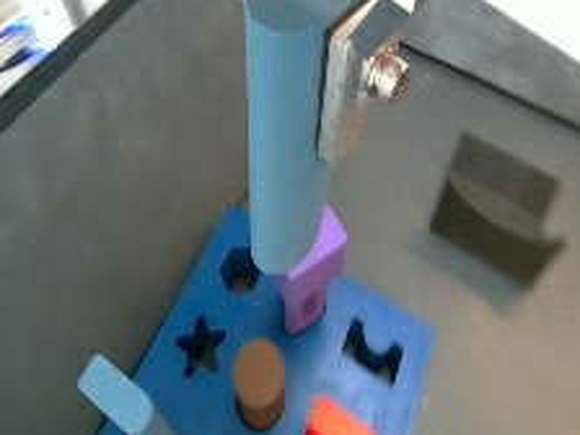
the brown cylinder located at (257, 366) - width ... 4cm
